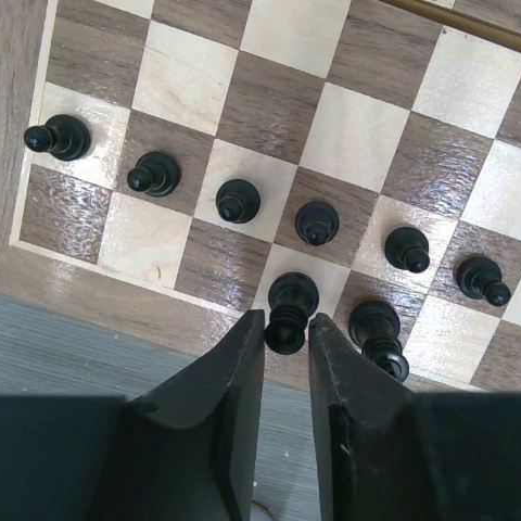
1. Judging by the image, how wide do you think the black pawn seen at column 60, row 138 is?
0.6 inches.
